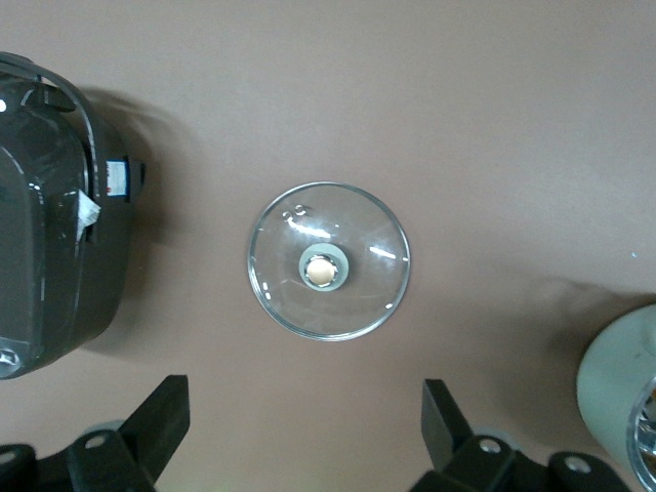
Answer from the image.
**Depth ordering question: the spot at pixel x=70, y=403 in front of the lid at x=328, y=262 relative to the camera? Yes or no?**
No.

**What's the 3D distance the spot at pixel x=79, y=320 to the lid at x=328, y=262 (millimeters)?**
~328 mm.

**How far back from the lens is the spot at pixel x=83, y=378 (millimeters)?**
~675 mm.

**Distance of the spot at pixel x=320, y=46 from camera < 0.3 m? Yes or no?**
No.

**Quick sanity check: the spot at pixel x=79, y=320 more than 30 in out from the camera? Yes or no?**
No.

